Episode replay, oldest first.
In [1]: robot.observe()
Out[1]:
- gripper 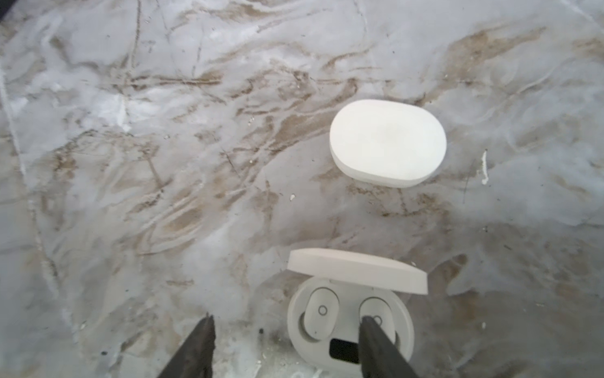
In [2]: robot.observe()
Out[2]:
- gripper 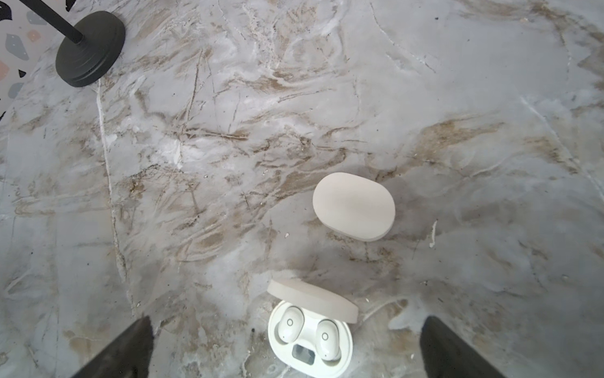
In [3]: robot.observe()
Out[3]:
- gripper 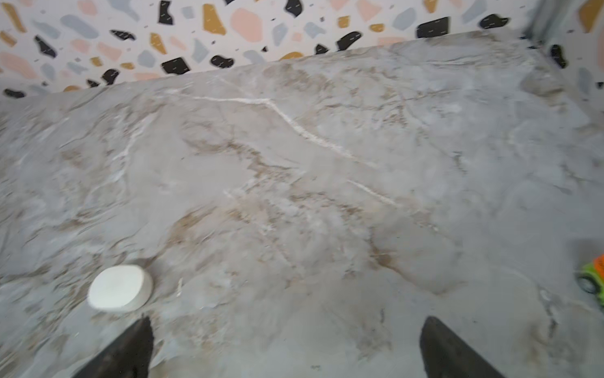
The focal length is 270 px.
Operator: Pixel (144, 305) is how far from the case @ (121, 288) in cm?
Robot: Roughly 3.0 centimetres.
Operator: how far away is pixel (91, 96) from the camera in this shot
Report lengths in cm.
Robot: I'd estimate 52.7 centimetres.
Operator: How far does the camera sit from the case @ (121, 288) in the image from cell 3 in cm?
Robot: Depth: 27.0 centimetres.
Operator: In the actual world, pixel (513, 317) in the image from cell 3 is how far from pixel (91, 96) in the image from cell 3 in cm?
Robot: About 72.5 centimetres apart.
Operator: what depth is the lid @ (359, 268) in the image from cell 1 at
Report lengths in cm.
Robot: I'd say 10.8 centimetres.
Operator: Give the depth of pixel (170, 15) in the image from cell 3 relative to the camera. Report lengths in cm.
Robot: Roughly 46.7 centimetres from the viewpoint.
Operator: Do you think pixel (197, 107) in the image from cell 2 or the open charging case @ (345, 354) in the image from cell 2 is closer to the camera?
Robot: The closer one is the open charging case @ (345, 354) in the image from cell 2.
